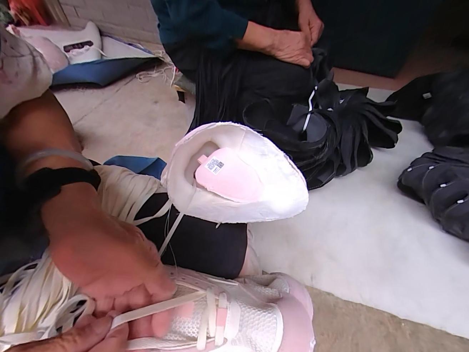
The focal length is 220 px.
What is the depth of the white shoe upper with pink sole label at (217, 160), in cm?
32.8
